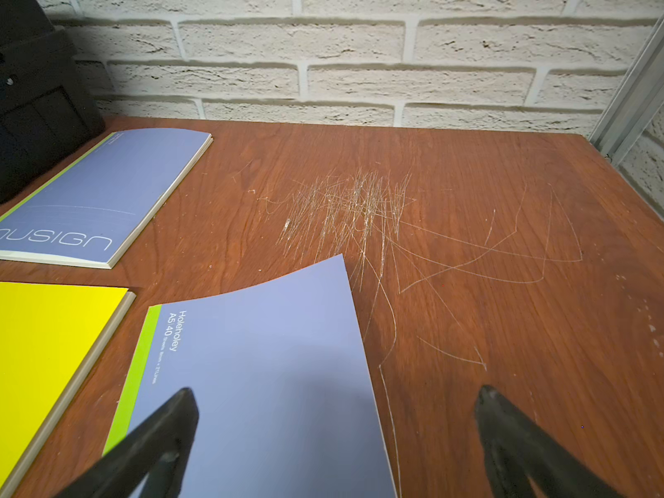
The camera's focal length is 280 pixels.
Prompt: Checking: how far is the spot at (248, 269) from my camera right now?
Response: Around 230 mm.

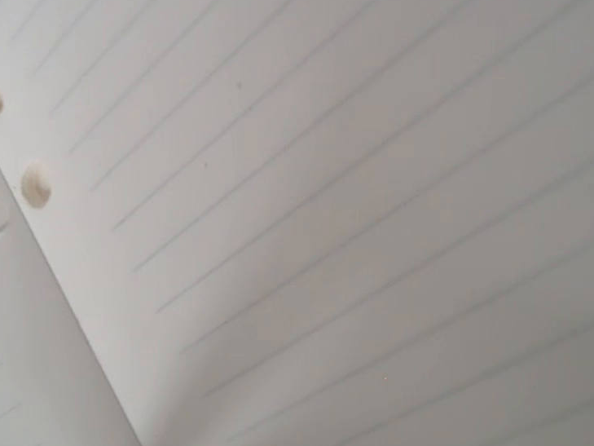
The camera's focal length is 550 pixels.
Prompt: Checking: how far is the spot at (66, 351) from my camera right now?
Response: Around 101 mm.

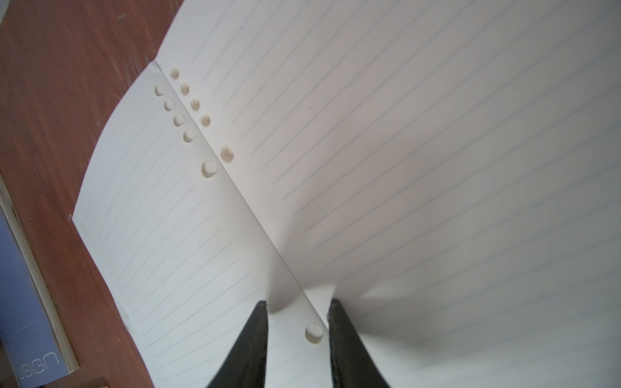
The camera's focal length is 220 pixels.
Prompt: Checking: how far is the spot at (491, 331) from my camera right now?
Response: Around 77 mm.

